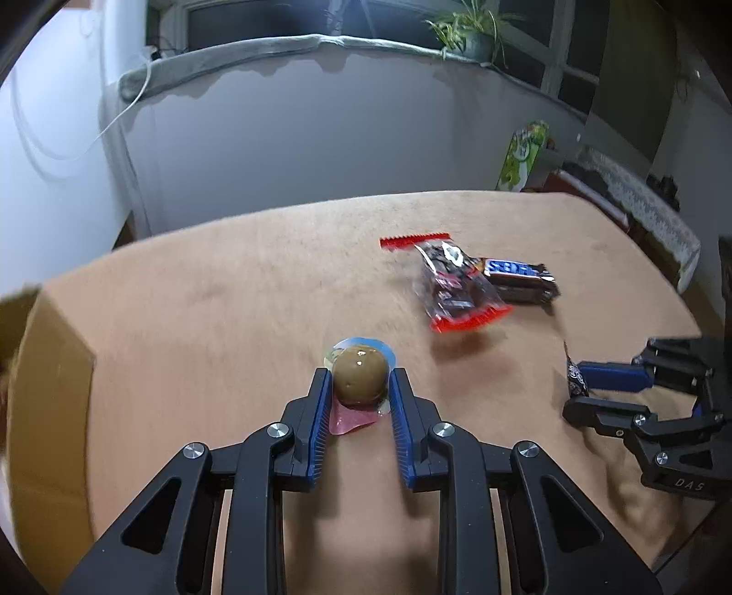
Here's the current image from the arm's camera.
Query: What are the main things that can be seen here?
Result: Two grippers, wrapped snacks, a brown domed item, a cardboard box, a potted plant
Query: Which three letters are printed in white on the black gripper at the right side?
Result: DAS
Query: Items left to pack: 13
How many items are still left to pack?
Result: 13 items
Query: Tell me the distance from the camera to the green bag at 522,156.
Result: 70.5cm
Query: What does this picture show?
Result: A black and blue robot gripper holds a small brown domed item over a tan table with wrapped snacks, while another gripper reaches in from the right.
